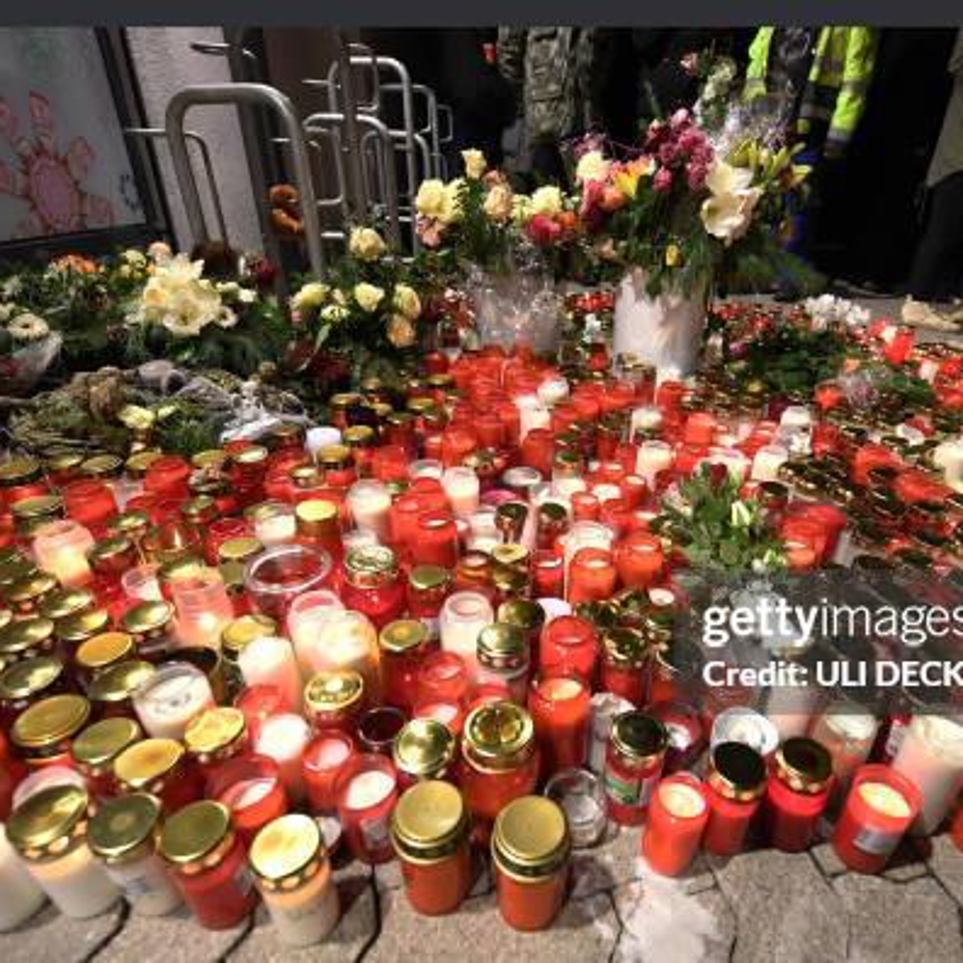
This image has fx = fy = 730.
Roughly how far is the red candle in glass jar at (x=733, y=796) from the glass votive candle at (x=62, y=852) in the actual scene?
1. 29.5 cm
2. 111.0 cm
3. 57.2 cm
3

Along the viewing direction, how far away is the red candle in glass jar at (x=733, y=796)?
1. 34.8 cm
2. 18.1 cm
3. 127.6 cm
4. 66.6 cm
4

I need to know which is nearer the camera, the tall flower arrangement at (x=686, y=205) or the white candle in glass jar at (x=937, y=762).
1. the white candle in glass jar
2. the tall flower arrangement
1

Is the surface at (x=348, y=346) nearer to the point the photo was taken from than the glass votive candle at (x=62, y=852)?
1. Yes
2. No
2

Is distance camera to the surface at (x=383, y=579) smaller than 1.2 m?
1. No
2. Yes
2

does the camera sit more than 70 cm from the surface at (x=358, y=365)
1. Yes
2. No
1

